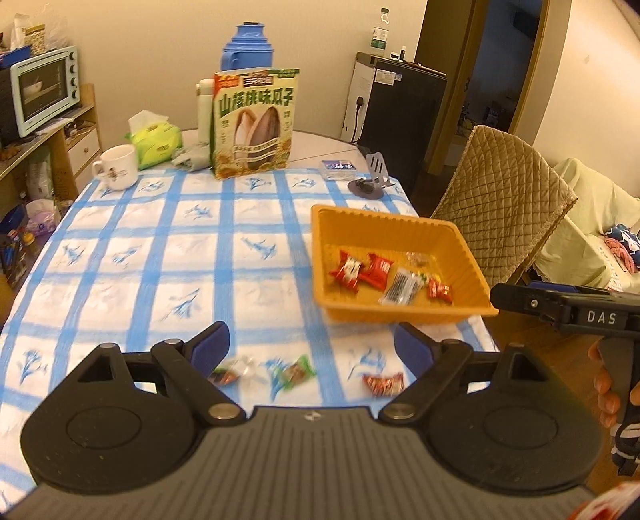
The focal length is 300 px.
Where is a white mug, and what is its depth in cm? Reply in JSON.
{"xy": [116, 169], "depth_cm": 52.7}
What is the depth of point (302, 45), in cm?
104.4
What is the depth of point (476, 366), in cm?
8.3
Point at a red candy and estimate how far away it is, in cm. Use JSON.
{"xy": [376, 275], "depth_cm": 45.5}
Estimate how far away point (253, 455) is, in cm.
4.6
